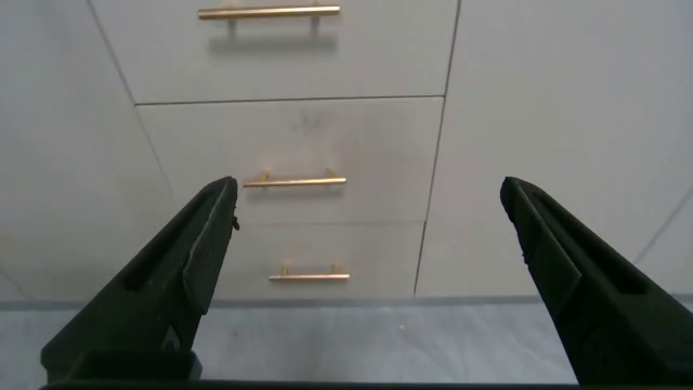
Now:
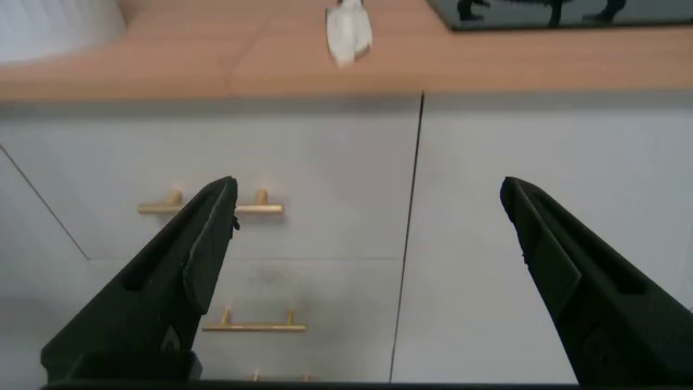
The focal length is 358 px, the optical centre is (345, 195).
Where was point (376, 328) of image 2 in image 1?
[405, 208]
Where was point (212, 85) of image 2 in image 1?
out of view
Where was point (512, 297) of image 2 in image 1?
[539, 166]
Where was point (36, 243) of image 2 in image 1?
[89, 78]
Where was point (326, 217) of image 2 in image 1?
[373, 48]
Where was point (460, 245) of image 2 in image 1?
[496, 92]
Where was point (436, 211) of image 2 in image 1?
[477, 45]
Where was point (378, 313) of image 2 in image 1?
[410, 186]
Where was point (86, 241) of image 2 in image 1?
[138, 75]
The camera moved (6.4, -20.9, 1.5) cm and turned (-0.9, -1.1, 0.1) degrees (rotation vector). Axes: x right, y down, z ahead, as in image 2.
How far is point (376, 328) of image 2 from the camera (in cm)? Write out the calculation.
Match in image 1: (405, 208)
Lens distortion: small
Corrected for the turn = (405, 208) rotated by (0.9, 1.1, -0.1) degrees = (412, 202)
Shift in y = 202 - 328 = -126 px
Pixels from centre = 202 - 195 = 7 px
Depth = (focal length · move down - pixels from centre · move ahead) / shift = (358 · (-20.9) - 7 · 1.5) / (-126) = (-7482.2 - 10.5) / (-126) = -7492.7 / (-126) = 59.5 cm
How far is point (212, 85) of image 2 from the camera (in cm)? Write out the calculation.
Match in image 1: out of view, so can't triangulate
Depth by eye ≈ 28.3 cm
